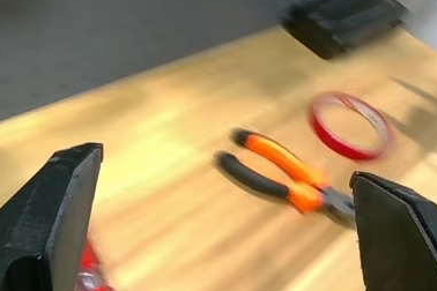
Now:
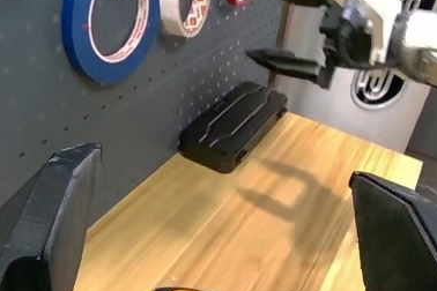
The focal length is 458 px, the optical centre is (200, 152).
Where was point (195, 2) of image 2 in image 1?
out of view
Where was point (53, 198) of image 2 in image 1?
on the gripper
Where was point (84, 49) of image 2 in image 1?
out of view
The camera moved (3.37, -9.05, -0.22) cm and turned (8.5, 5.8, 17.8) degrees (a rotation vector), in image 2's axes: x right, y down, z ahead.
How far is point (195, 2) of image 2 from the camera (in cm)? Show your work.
Same point in image 1: out of view, so can't triangulate
Estimated depth ≈ 46.6 cm
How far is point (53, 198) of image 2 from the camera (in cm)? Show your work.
Same point in image 1: it moves with the camera, so can't triangulate
Estimated depth ≈ 9.4 cm
